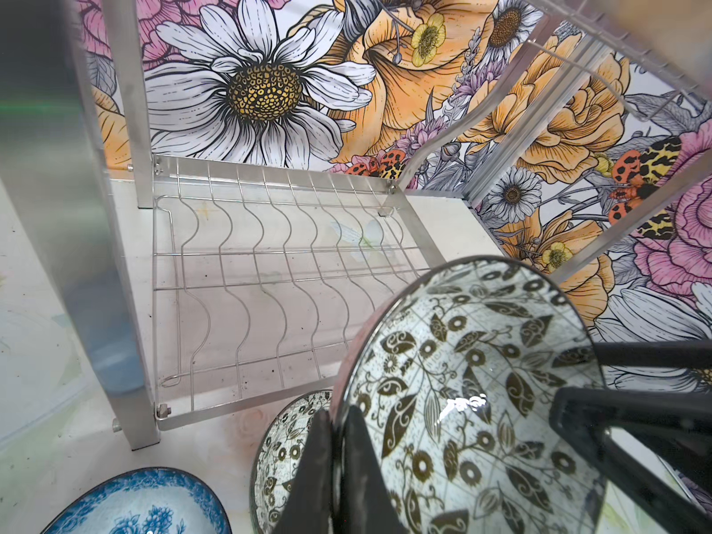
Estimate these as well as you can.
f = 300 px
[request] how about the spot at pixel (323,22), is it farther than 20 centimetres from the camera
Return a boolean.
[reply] true
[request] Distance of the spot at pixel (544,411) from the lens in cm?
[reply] 14.9
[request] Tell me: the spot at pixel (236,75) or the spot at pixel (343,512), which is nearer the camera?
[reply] spot at pixel (343,512)
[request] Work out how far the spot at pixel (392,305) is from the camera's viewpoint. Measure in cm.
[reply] 10.2
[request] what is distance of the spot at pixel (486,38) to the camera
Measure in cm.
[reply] 48.9
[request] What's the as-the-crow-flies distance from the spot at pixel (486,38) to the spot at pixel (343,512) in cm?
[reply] 61.7
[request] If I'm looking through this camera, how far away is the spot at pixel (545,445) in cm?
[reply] 14.5
